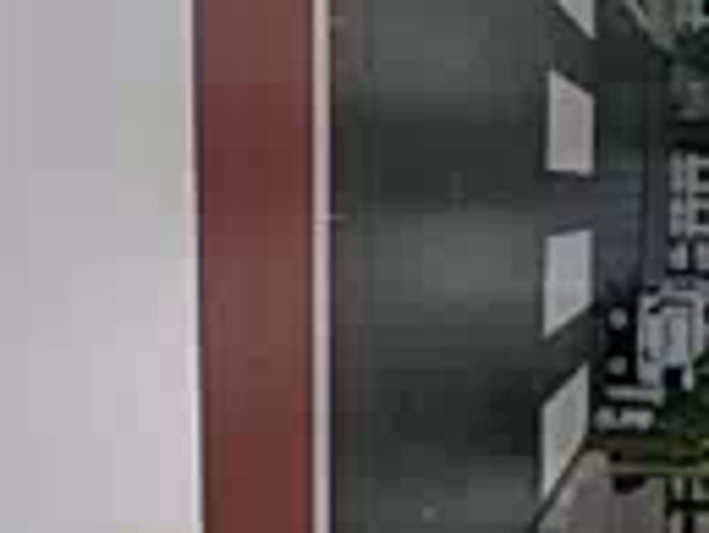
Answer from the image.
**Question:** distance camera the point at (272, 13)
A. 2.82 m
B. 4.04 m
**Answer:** A.

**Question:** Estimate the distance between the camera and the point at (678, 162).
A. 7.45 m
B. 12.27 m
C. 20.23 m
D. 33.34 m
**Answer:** B.

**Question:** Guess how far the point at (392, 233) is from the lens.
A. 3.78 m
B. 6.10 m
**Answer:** A.

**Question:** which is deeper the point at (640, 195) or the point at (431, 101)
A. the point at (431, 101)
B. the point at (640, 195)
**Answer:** B.

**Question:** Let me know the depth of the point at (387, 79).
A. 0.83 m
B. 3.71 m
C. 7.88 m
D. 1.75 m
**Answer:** B.

